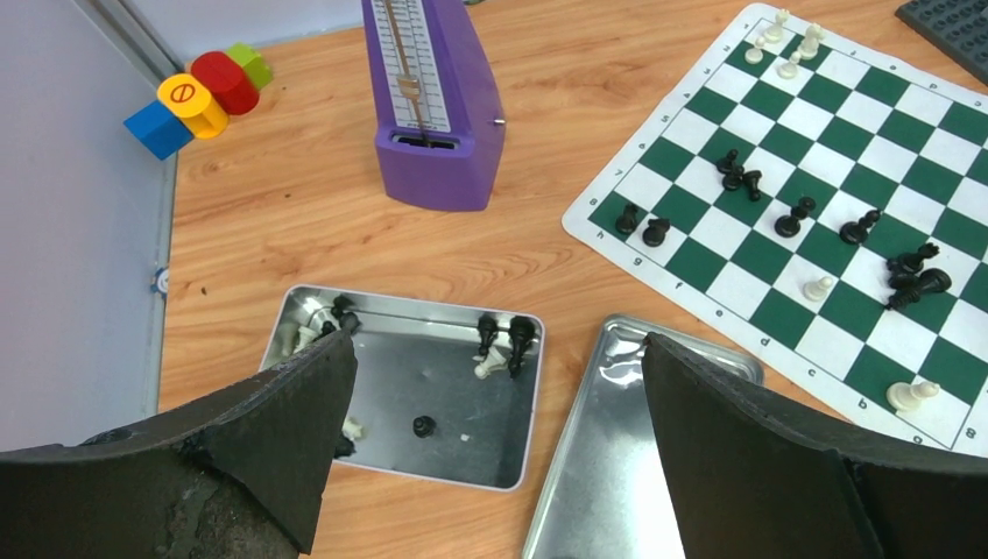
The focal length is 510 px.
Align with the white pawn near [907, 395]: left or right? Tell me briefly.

Looks like right.

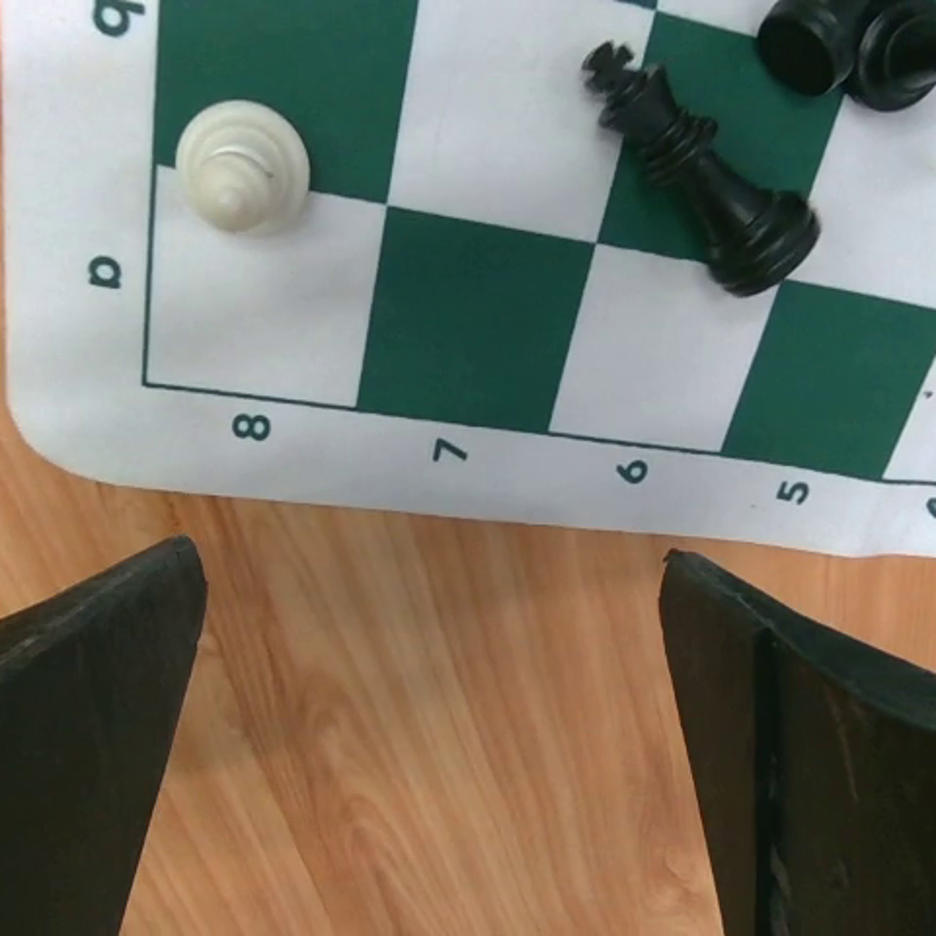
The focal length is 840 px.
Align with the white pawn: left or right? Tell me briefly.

Looks like left.

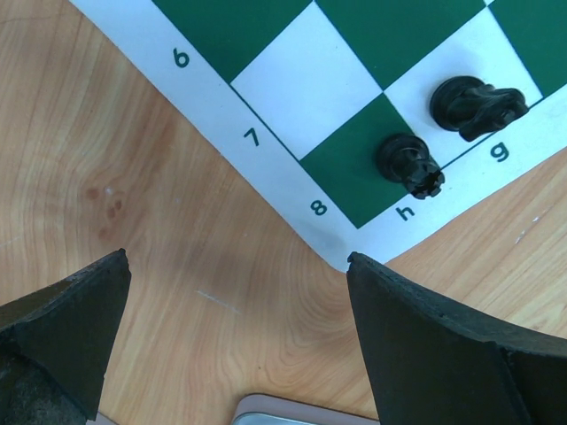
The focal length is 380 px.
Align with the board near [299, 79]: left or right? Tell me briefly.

Looks like right.

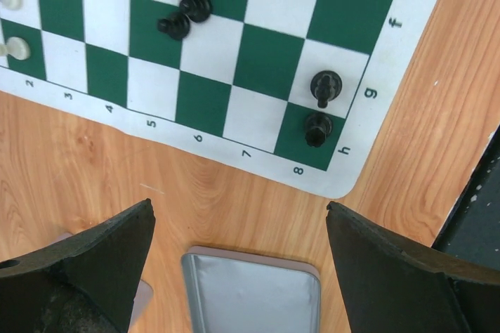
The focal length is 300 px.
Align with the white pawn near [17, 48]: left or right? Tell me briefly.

Looks like left.

